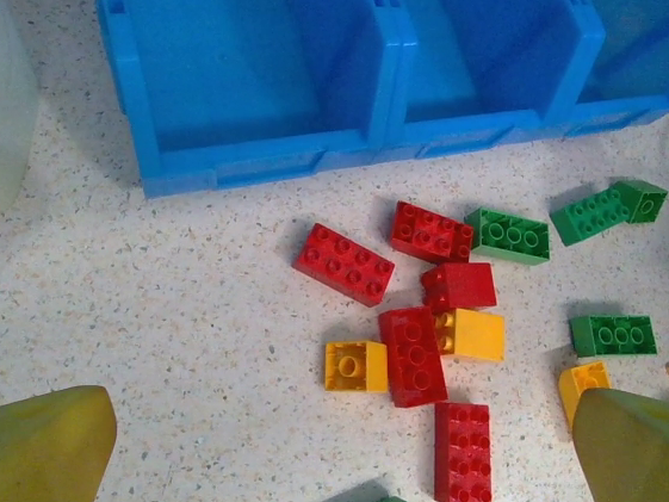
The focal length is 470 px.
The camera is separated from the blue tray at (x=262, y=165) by 28.8 cm.
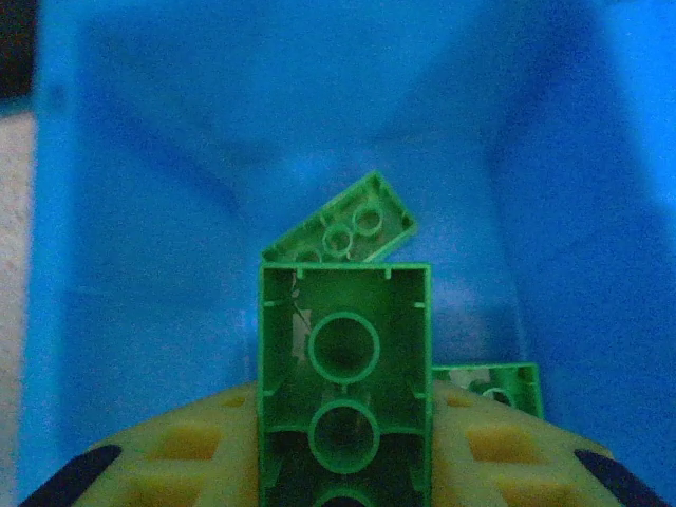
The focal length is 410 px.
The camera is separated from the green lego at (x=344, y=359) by 8.5 cm.
